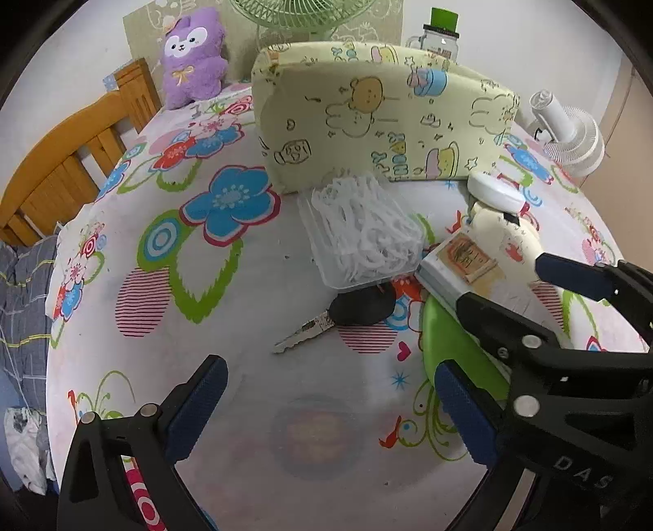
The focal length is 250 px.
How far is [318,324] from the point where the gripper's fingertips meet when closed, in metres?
0.01

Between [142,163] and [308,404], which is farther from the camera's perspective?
[142,163]

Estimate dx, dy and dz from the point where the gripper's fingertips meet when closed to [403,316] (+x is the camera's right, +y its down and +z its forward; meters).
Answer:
(0.042, -0.017, 0.005)

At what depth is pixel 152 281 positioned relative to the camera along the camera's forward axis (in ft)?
0.49

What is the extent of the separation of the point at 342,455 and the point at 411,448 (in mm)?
35

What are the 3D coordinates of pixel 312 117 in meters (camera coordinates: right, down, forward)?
(-0.010, -0.098, 0.122)

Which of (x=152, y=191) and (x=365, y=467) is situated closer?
(x=365, y=467)

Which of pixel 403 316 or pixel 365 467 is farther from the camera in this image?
pixel 403 316

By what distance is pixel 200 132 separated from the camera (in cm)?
25.2

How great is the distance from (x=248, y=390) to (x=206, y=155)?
0.780ft

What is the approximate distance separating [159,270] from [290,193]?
114 millimetres

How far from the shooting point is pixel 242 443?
104mm

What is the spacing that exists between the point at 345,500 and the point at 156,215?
25.1 centimetres

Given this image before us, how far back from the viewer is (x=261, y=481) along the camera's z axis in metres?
0.09

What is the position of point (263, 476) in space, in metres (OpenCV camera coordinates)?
(-0.033, 0.095, 0.096)

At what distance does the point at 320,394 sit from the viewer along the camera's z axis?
4.61 inches

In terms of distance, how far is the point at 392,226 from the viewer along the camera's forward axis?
0.12 metres

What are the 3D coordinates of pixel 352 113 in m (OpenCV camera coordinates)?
(0.013, -0.101, 0.123)

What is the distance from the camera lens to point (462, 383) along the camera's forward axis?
80 mm

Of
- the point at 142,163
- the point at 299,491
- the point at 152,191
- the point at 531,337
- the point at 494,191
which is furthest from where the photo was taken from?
the point at 142,163

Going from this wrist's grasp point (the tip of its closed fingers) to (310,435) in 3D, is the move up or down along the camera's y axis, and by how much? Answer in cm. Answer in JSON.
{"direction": "down", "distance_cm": 3.8}

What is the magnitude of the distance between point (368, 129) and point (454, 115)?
6.4 cm

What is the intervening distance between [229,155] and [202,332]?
180 millimetres

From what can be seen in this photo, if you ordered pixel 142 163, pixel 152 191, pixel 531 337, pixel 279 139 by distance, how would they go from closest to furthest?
pixel 531 337 → pixel 279 139 → pixel 152 191 → pixel 142 163

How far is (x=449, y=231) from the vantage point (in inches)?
6.45

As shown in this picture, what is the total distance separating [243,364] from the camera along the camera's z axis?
0.405 ft

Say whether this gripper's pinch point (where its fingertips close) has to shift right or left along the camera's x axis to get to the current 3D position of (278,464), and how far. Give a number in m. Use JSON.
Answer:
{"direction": "left", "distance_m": 0.025}
